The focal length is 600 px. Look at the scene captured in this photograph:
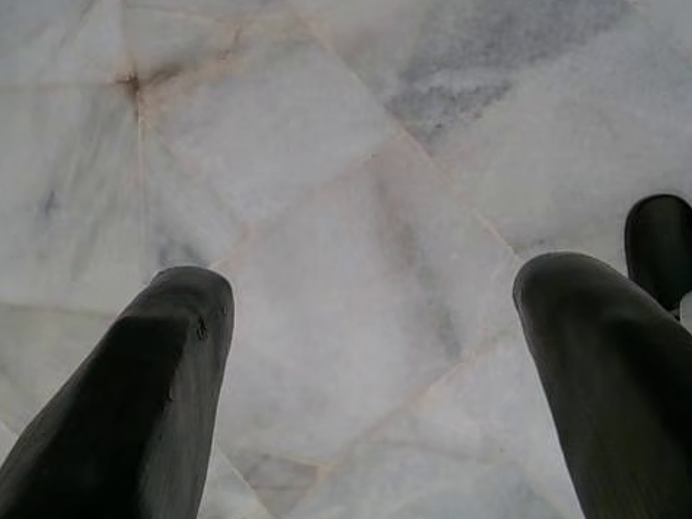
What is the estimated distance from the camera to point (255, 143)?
2.278 ft

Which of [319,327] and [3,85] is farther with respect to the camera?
[3,85]

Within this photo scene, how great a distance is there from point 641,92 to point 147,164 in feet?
1.852

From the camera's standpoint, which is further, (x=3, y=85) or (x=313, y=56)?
(x=3, y=85)

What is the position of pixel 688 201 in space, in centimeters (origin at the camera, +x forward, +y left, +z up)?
(57.9, -33.6, 5.6)

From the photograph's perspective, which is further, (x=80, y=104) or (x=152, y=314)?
(x=80, y=104)

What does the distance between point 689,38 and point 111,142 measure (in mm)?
656

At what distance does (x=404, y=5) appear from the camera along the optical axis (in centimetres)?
63.0

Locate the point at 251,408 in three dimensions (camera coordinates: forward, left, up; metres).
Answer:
(0.738, 0.117, -0.186)

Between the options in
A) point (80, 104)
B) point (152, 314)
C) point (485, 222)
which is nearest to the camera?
point (152, 314)

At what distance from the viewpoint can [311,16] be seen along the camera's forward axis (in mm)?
658

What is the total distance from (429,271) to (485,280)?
0.062 metres

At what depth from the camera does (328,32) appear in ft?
2.150

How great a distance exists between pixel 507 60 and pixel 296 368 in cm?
41.7

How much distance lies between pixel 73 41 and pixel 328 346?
0.511m

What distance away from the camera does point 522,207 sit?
2.045ft

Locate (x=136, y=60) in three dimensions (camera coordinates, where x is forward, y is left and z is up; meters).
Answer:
(0.725, 0.258, 0.245)

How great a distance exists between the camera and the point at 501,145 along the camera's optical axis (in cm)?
62.1

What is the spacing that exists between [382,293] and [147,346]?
607mm

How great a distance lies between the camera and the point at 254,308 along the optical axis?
0.722 metres

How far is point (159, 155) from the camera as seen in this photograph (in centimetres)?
73.5

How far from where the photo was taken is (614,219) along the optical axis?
0.600 meters

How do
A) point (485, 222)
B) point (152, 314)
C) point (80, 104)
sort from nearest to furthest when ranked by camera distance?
point (152, 314), point (485, 222), point (80, 104)
